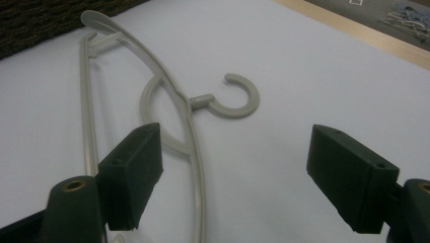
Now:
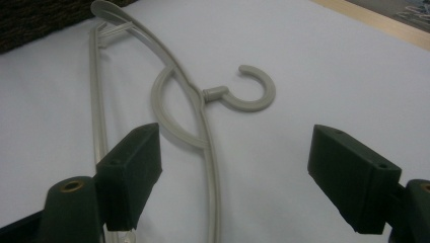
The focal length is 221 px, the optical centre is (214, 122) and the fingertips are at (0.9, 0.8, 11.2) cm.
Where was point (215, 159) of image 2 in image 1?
[201, 164]
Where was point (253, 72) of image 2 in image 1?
[238, 80]
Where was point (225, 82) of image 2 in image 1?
[211, 90]
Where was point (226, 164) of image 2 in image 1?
[212, 169]
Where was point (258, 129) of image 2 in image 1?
[243, 134]
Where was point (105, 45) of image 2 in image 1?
[95, 54]
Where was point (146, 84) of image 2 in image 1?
[135, 93]
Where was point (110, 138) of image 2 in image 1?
[100, 145]
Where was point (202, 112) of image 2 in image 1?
[189, 120]
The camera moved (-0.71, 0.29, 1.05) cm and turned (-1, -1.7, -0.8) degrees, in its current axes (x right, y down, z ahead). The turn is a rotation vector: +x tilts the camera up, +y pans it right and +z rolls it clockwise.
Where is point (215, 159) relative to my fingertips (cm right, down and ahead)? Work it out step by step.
In image 1: (201, 164)
Lens distortion: small
Without the rotation = (201, 164) rotated by (1, 1.7, 0.8) degrees = (207, 160)
Parallax in x = 207 - 215 = -8 px, too small to triangulate
Estimated depth: about 19.2 cm
Right of the camera = (x - centre x) * depth / focal length = (215 - 214) * 19.2 / 221 = 0.1 cm
Down from the camera = (y - centre y) * depth / focal length = (159 - 122) * 19.2 / 221 = 3.2 cm
From the fingertips = (right, down, depth) - fingertips = (0.1, 3.2, 19.2) - (0.9, 0.8, 11.2) = (-0.8, 2.4, 8.0) cm
Between the fingers? no
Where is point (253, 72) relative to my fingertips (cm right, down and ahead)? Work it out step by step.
In image 1: (238, 80)
Lens distortion: small
Without the rotation = (238, 80) rotated by (1, 1.7, 0.8) degrees = (245, 76)
Parallax in x = 245 - 253 = -8 px, too small to triangulate
Estimated depth: about 25.2 cm
Right of the camera = (x - centre x) * depth / focal length = (253 - 214) * 25.2 / 221 = 4.4 cm
Down from the camera = (y - centre y) * depth / focal length = (72 - 122) * 25.2 / 221 = -5.7 cm
From the fingertips = (right, down, depth) - fingertips = (4.4, -5.7, 25.2) - (0.9, 0.8, 11.2) = (3.5, -6.5, 14.0) cm
Between the fingers? no
